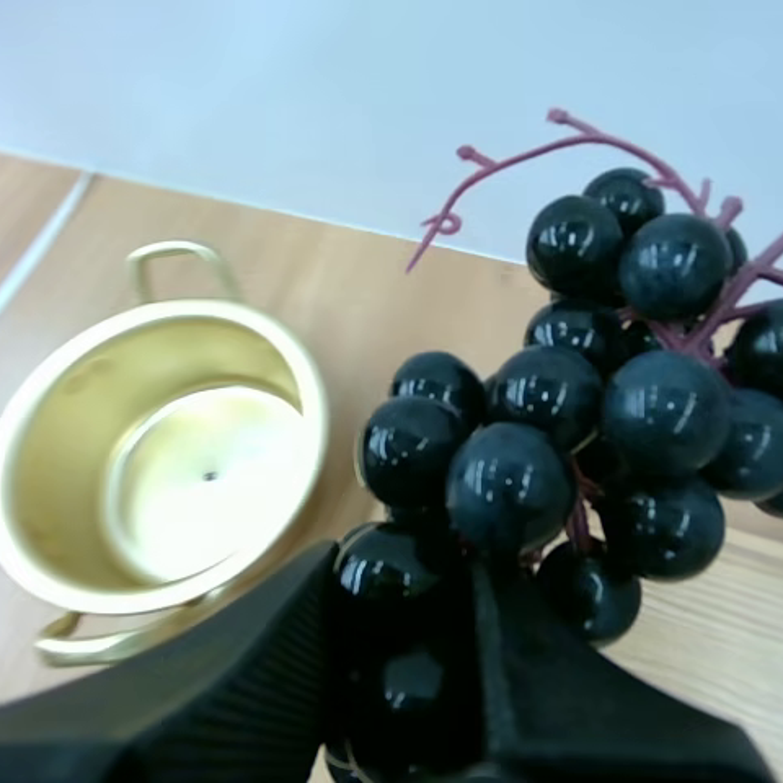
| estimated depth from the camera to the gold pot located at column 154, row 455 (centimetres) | 37 |
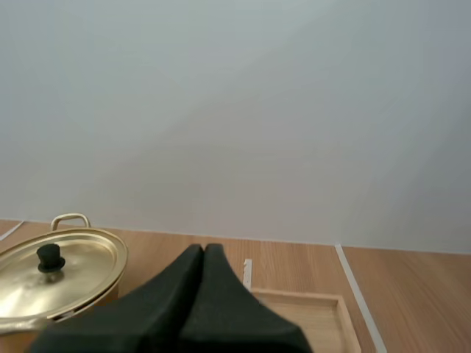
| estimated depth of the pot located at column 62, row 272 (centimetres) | 33 |
